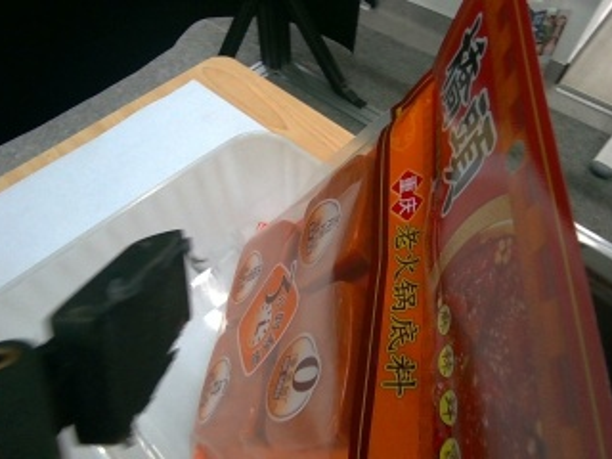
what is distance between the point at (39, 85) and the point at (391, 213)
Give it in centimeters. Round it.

roughly 123 centimeters

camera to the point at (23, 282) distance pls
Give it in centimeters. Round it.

roughly 21 centimeters

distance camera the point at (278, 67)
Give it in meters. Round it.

roughly 1.45 meters

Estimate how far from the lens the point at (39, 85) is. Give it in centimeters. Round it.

roughly 109 centimeters

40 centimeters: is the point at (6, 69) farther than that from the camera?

yes

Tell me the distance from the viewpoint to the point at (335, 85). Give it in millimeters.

roughly 1375 millimeters

